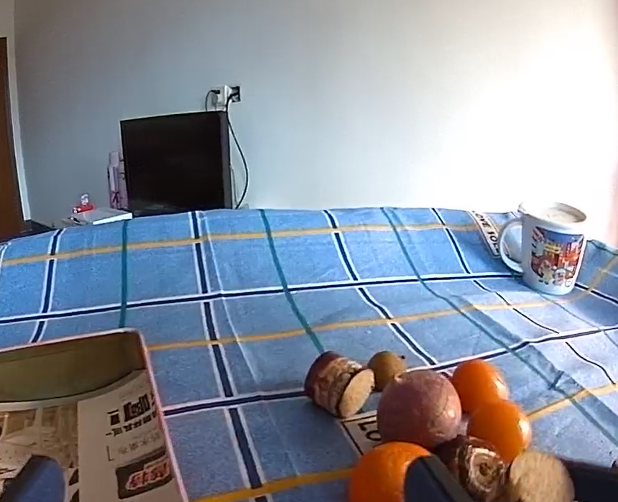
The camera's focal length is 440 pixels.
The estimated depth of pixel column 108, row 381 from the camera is 25.4 cm.
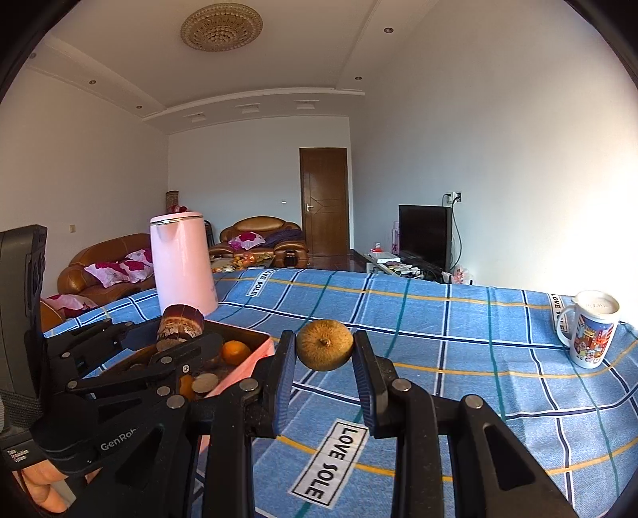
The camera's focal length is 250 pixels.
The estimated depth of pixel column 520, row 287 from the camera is 100.1 cm.
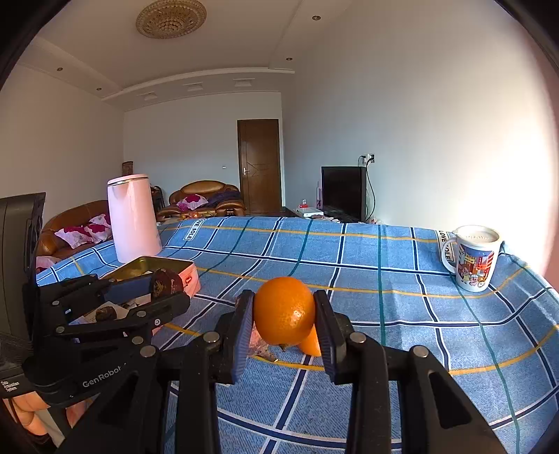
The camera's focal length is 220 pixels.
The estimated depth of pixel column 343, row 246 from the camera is 42.2 cm.
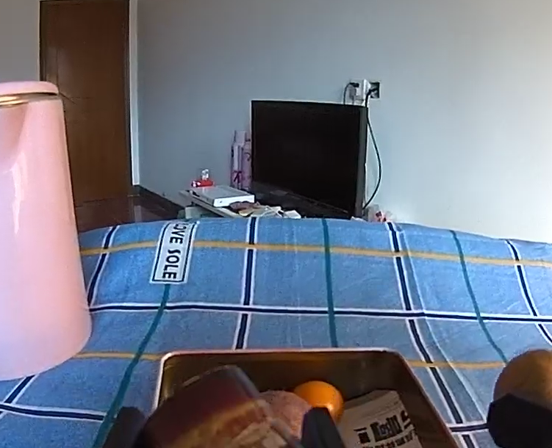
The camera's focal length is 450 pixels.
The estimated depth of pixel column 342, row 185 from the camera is 178.4 cm.
